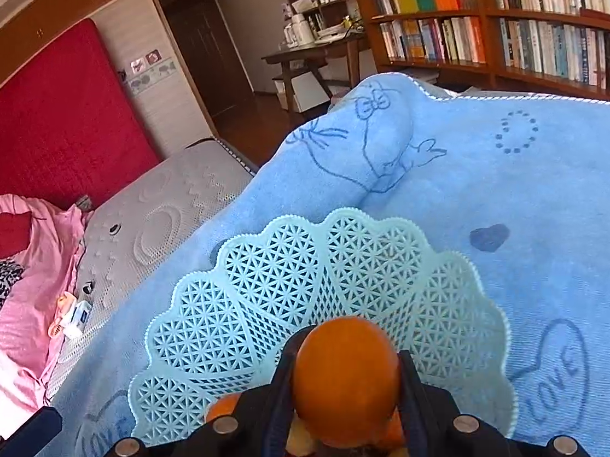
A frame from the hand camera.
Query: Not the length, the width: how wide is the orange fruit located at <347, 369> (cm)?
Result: 3.3 centimetres.
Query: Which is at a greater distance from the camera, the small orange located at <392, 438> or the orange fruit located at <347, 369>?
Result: The small orange.
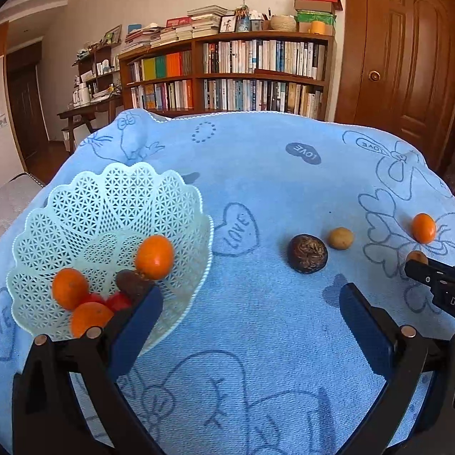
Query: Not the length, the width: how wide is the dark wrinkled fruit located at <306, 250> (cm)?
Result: 3.9 centimetres.
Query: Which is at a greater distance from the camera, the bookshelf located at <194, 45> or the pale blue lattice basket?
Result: The bookshelf.
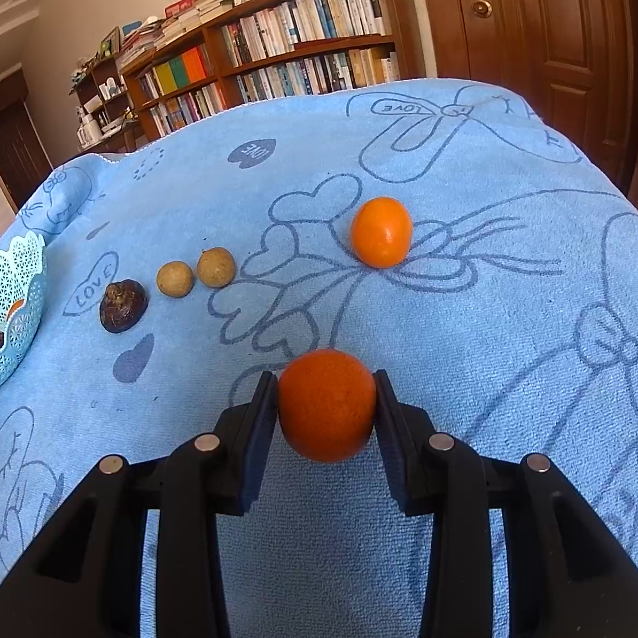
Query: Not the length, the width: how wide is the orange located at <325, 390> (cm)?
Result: 3.1 centimetres.
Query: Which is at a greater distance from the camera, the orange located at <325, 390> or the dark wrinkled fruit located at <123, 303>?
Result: The dark wrinkled fruit.
